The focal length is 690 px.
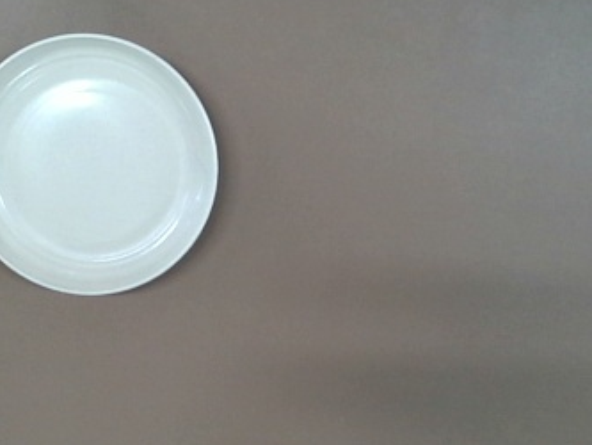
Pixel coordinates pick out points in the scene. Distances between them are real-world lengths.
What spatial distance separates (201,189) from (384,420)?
25.5 centimetres

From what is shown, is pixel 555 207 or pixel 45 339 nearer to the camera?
pixel 45 339

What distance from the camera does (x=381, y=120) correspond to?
0.559 metres

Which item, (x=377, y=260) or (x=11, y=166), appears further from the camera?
(x=377, y=260)

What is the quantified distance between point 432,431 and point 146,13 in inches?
16.53

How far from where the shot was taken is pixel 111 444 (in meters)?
0.571

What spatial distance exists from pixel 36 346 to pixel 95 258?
93 mm

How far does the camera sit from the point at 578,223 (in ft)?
1.955

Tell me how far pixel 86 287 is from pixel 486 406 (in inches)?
13.90

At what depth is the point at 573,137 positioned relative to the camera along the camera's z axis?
0.584 m

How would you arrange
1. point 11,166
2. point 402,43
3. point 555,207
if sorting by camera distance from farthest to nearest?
point 555,207, point 402,43, point 11,166

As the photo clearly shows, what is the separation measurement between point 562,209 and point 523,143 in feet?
0.211

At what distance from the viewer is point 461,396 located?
0.606 m

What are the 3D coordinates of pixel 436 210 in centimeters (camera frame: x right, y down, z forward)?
(11.1, -0.9, 57.8)

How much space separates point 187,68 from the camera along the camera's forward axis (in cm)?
53.2

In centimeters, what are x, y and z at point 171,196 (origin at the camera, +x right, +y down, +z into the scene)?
(-9.9, -2.0, 53.7)

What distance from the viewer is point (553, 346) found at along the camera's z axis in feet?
2.000

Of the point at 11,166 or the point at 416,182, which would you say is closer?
the point at 11,166

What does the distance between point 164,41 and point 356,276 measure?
24.3 centimetres

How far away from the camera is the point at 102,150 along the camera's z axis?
526 mm

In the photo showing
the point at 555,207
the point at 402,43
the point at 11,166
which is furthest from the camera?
the point at 555,207

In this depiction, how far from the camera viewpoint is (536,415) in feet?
2.025

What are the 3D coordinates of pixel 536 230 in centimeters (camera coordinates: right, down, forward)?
(19.3, 0.7, 59.2)
